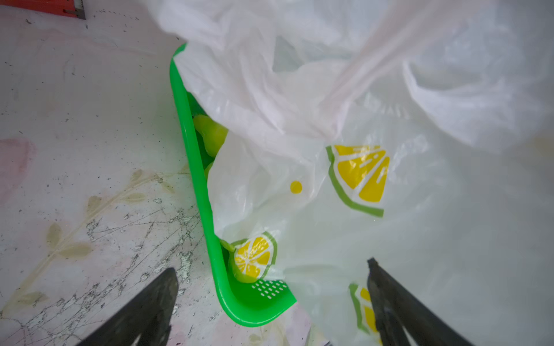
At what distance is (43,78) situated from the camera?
246mm

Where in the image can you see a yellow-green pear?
(209, 134)

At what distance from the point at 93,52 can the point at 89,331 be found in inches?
13.58

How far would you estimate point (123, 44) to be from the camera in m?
0.31

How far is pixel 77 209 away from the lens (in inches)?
9.43

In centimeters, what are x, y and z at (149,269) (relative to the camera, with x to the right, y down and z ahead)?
(-17.1, 13.1, 26.8)

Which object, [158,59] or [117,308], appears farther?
[158,59]

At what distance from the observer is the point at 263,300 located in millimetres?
269

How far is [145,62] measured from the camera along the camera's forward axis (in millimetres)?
321

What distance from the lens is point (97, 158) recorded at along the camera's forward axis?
0.26 metres

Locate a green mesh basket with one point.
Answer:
[195, 167]

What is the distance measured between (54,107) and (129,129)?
79mm

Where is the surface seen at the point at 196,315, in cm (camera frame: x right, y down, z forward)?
(-11.4, 20.5, 28.8)

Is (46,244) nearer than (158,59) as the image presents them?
Yes

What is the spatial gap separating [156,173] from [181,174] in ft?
0.12

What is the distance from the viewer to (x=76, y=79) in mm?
266

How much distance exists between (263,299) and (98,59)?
0.40 m

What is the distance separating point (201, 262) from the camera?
1.008ft

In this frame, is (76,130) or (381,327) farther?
(76,130)
